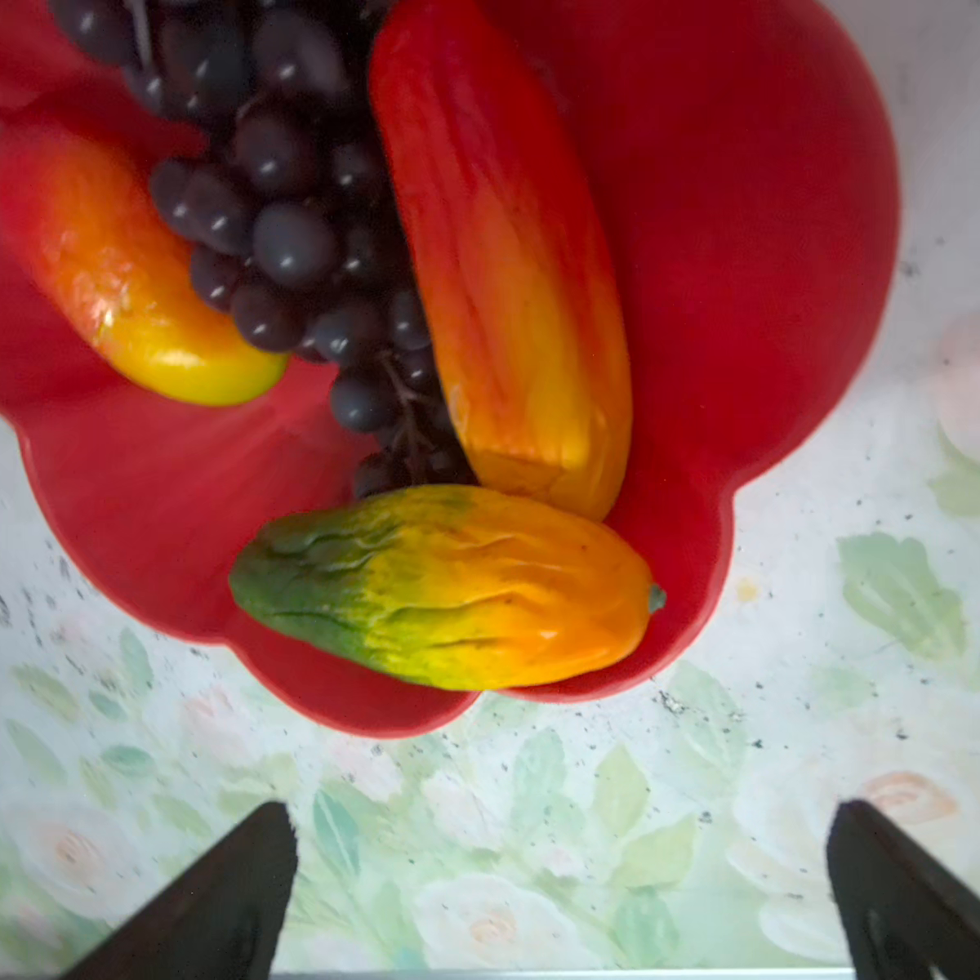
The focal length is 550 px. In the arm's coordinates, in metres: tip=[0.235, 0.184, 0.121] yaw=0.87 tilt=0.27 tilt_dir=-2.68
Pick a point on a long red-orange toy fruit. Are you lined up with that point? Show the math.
Long red-orange toy fruit: at (505, 254)
Where the gripper would land: (629, 559)
Error right in the image: about -0.027 m
Error up in the image: about 0.089 m
Image right, in the arm's axes = (cos(yaw), sin(yaw)) = (cos(0.87), sin(0.87)) = (0.645, 0.764)
Image up, in the arm's axes = (-sin(yaw), cos(yaw)) = (-0.764, 0.645)
Move = error right * image right + error up * image up = -0.027 * (0.645, 0.764) + 0.089 * (-0.764, 0.645) = (-0.085, 0.037) m
New position = tip + move = (0.235, 0.184) + (-0.085, 0.037) = (0.150, 0.221) m
Length of the move = sqrt((-0.085)^2 + 0.037^2) = 0.093 m
Lined up (within 0.02 m)? 0.093 >= 0.02, so no
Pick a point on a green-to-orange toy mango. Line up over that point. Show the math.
Green-to-orange toy mango: at (447, 594)
Where the gripper would land: (629, 559)
Error right in the image: about -0.032 m
Error up in the image: about 0.024 m (measured in the arm's xy plane; from this camera angle, the point appears below the landing spot)
Image right, in the arm's axes = (cos(yaw), sin(yaw)) = (cos(0.87), sin(0.87)) = (0.645, 0.764)
Image up, in the arm's axes = (-sin(yaw), cos(yaw)) = (-0.764, 0.645)
Move = error right * image right + error up * image up = -0.032 * (0.645, 0.764) + 0.024 * (-0.764, 0.645) = (-0.039, -0.009) m
New position = tip + move = (0.235, 0.184) + (-0.039, -0.009) = (0.196, 0.175) m
Length of the move = sqrt((-0.039)^2 + (-0.009)^2) = 0.040 m
Already lined up (within 0.02 m)? 0.040 >= 0.02, so no
